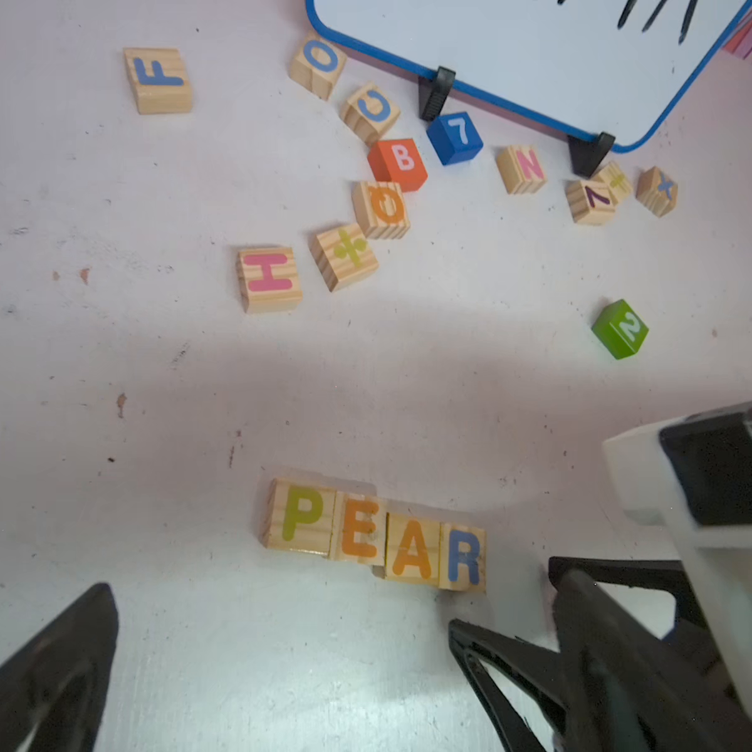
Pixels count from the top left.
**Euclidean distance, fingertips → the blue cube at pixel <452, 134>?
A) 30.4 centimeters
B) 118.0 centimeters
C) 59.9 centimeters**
A) 30.4 centimeters

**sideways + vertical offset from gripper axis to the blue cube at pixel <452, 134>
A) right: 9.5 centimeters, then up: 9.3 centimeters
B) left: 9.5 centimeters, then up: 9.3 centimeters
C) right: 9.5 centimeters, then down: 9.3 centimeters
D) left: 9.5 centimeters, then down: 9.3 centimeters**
A) right: 9.5 centimeters, then up: 9.3 centimeters

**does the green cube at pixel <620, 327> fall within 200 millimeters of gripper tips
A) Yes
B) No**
B) No

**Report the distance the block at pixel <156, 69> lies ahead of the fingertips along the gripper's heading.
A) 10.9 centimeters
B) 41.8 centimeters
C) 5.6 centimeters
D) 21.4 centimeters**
D) 21.4 centimeters

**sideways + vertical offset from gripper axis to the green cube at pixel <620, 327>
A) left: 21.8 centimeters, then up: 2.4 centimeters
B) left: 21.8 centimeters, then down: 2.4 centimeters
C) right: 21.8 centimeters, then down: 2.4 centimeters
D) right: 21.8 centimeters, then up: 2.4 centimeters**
C) right: 21.8 centimeters, then down: 2.4 centimeters

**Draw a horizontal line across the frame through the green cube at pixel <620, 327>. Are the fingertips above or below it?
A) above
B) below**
B) below

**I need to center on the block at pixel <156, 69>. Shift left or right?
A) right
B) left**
B) left

